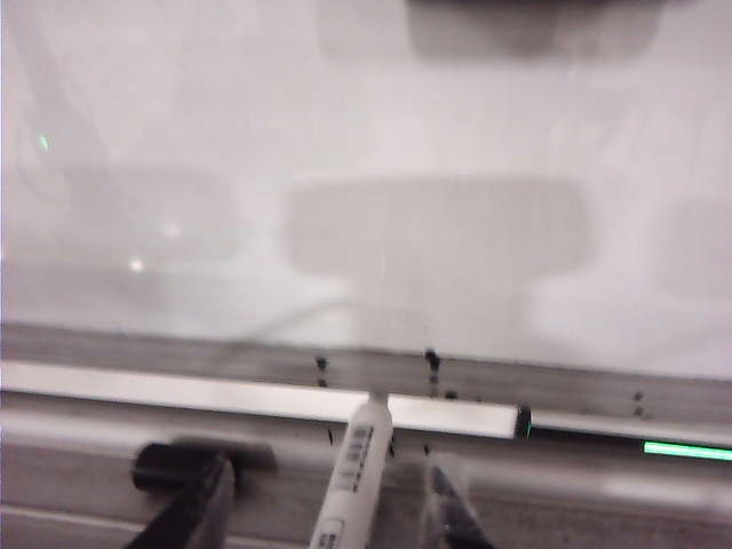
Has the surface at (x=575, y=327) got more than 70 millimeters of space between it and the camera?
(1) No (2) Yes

2

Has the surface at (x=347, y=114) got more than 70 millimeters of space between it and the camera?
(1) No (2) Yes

2

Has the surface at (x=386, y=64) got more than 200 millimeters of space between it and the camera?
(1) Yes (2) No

2

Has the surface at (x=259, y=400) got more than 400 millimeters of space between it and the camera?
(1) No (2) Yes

1

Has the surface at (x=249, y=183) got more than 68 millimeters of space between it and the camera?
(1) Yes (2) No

1

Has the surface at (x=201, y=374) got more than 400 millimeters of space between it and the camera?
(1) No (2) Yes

1

